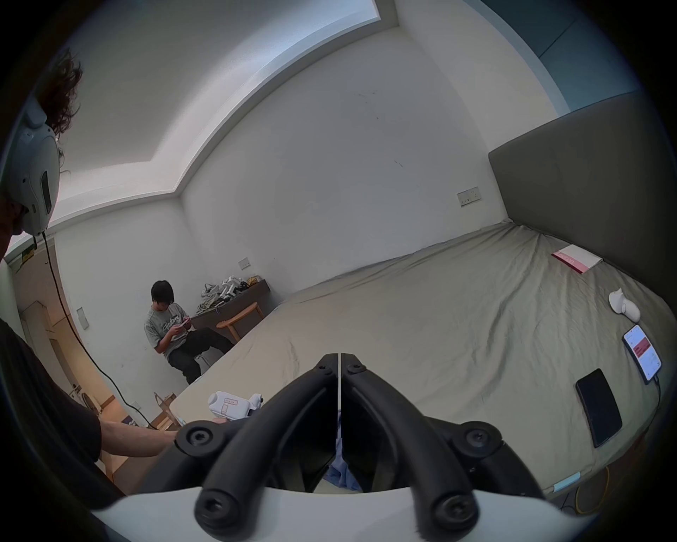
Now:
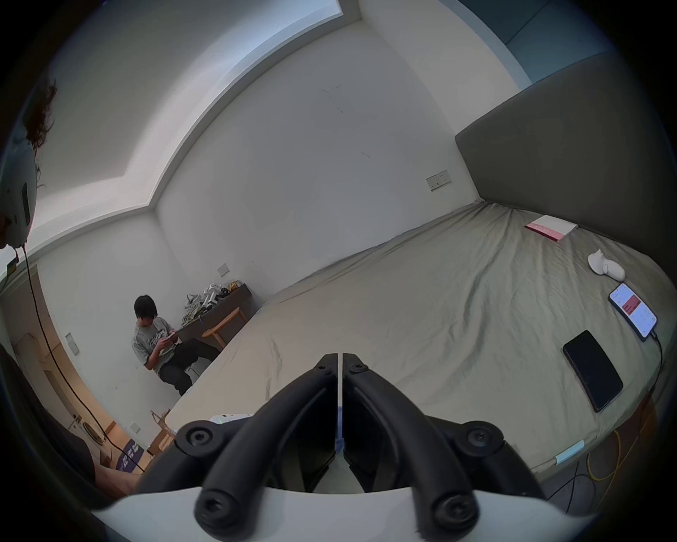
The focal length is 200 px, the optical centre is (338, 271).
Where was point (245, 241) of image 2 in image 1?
[270, 238]
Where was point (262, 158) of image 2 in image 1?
[294, 157]
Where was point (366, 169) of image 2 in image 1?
[398, 178]
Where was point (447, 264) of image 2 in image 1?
[474, 285]
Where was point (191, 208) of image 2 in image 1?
[217, 198]
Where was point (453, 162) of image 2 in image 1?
[485, 180]
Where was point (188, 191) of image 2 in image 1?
[215, 182]
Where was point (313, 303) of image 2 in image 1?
[334, 308]
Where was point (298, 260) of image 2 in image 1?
[321, 263]
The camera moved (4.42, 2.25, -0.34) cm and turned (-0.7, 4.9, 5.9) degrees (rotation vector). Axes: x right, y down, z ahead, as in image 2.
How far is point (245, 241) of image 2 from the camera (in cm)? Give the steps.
Match in image 1: (270, 238)
Lens distortion: too large to triangulate
Depth by eye ≈ 176.9 cm
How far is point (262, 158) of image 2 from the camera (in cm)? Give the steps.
Match in image 1: (294, 157)
Lens distortion: too large to triangulate
Depth by eye ≈ 143.1 cm
